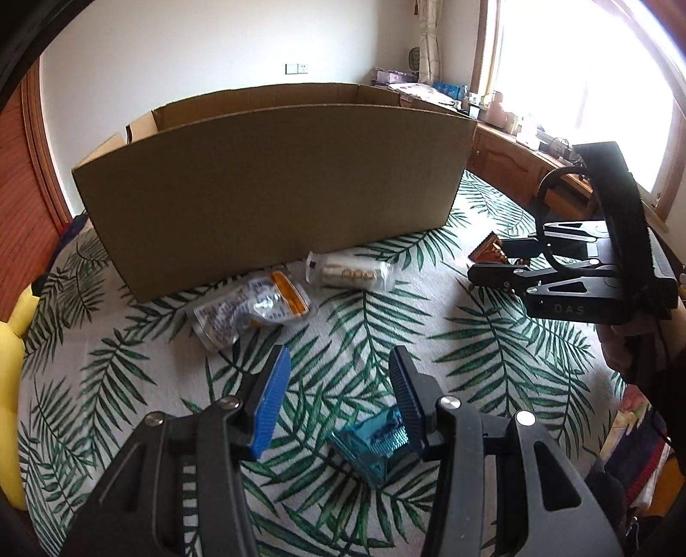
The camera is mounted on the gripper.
1. Find the distance between the spot at column 344, row 366 and the camera. Round it.
In this image, the depth of the spot at column 344, row 366 is roughly 15 cm.
2. Camera distance of the spot at column 168, row 289? Round it.
In camera coordinates, the spot at column 168, row 289 has a depth of 17 cm.
3. Depth of the spot at column 302, row 327 from the viewer? Round it.
Judging by eye, the spot at column 302, row 327 is 17 cm from the camera.
4. What's the z-distance of the spot at column 354, row 315 from the camera? Round it.
The estimated depth of the spot at column 354, row 315 from the camera is 18 cm.
5. Find the distance between the spot at column 444, row 127 and the camera. Round it.
Relative to the camera, the spot at column 444, row 127 sits at a depth of 17 cm.
